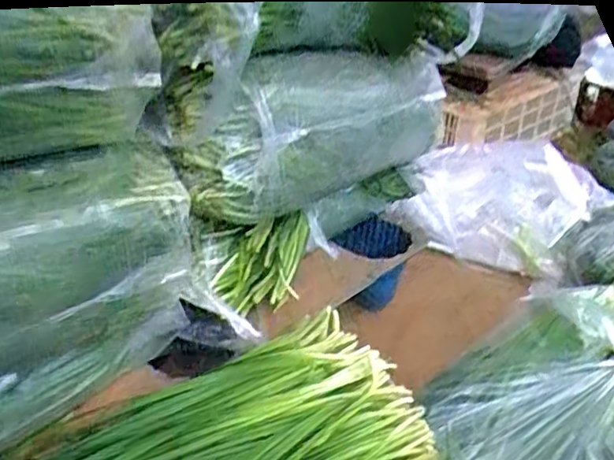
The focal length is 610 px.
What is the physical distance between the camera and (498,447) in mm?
748

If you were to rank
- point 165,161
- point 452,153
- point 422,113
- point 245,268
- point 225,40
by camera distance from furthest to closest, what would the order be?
1. point 452,153
2. point 422,113
3. point 245,268
4. point 165,161
5. point 225,40

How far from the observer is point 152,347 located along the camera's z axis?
0.82m

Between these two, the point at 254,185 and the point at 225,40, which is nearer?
the point at 225,40

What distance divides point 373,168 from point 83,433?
60.1 centimetres

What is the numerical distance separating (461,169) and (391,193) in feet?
0.84

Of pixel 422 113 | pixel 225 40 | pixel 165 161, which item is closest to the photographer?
pixel 225 40

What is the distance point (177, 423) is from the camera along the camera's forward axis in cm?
65.6

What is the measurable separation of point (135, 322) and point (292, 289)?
267mm

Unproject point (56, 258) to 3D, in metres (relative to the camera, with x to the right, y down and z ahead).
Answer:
(-0.238, 0.027, 0.581)

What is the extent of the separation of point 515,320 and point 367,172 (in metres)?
0.34

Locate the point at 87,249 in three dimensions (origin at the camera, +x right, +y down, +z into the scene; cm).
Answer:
(-21.5, 1.9, 60.2)

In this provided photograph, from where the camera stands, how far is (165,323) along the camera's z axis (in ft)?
2.62

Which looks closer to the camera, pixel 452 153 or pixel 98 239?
pixel 98 239

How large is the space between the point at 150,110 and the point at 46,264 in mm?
230

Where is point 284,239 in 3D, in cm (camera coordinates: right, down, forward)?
(-3.3, 1.5, 92.4)

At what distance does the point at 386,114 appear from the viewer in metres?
0.98

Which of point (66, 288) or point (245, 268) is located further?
point (245, 268)

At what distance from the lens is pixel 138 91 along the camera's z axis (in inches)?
25.33

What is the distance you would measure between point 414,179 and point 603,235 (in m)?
0.35

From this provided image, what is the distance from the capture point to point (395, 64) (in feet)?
3.26

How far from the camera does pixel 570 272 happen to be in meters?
1.16

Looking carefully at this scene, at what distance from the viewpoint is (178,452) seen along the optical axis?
625 mm
